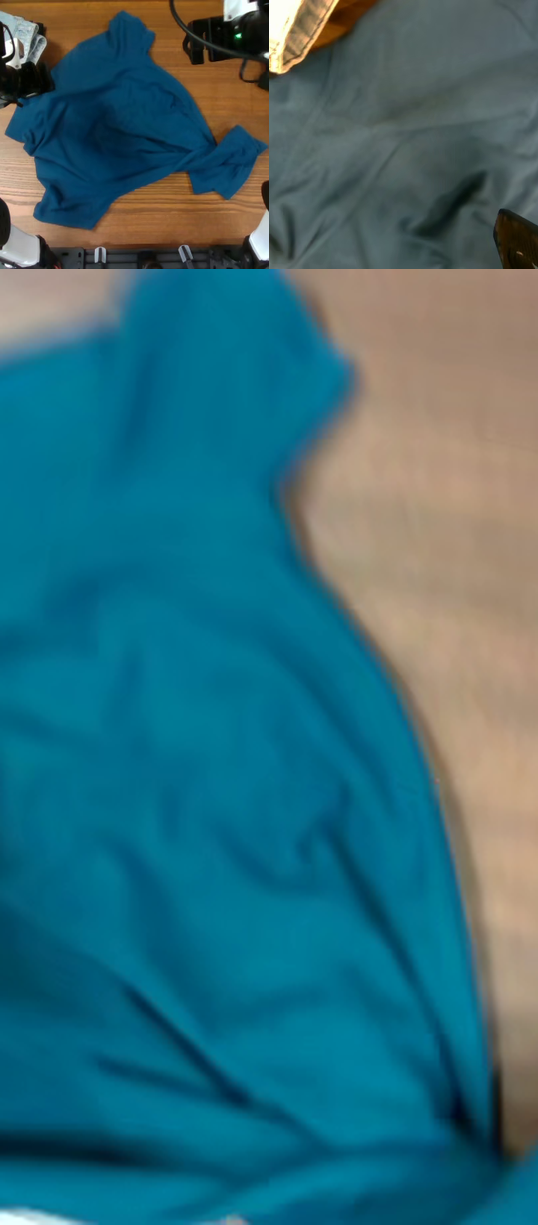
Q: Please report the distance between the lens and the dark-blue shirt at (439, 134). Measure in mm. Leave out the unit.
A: 274
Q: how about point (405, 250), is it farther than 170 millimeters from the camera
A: yes
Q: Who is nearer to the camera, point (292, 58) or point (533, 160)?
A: point (292, 58)
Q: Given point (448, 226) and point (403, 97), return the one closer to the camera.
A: point (403, 97)
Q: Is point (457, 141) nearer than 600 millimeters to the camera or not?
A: yes
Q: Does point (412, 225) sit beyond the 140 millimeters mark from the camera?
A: yes
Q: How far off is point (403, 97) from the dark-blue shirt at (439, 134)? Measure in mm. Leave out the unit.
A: 59
